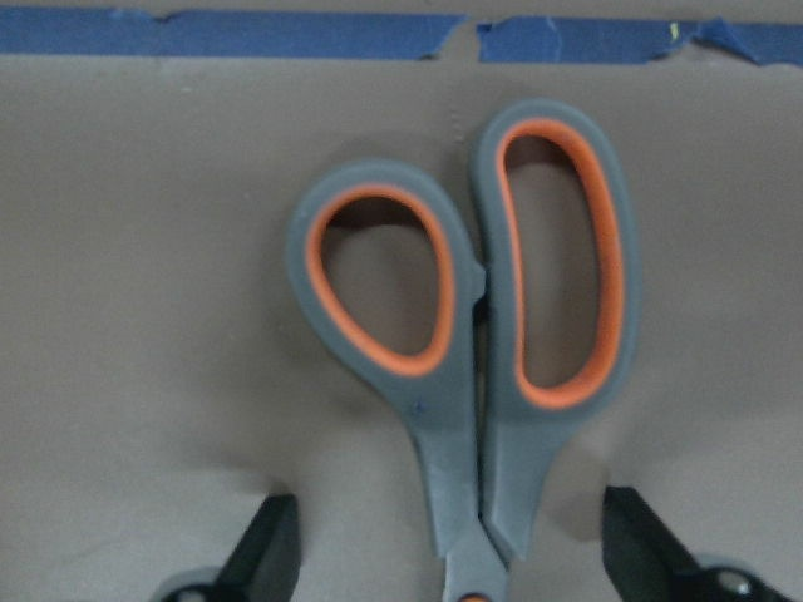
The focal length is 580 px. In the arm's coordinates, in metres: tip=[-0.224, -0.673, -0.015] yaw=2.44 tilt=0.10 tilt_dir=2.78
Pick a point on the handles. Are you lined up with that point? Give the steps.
Handles: at (454, 477)
Spot straight below the gripper: (446, 511)
Gap right in the image ≈ -0.002 m
Gap up in the image ≈ 0.019 m
Image right, in the arm's axes = (cos(yaw), sin(yaw)) = (cos(2.44), sin(2.44)) = (-0.764, 0.645)
Image up, in the arm's axes = (-sin(yaw), cos(yaw)) = (-0.645, -0.764)
Move = gap right * image right + gap up * image up = -0.002 * (-0.764, 0.645) + 0.019 * (-0.645, -0.764) = (-0.011, -0.016) m
New position = tip + move = (-0.224, -0.673) + (-0.011, -0.016) = (-0.235, -0.689) m
Length of the move = sqrt((-0.011)^2 + (-0.016)^2) = 0.019 m
Lined up (within 0.02 m)? 0.019 < 0.02, so yes
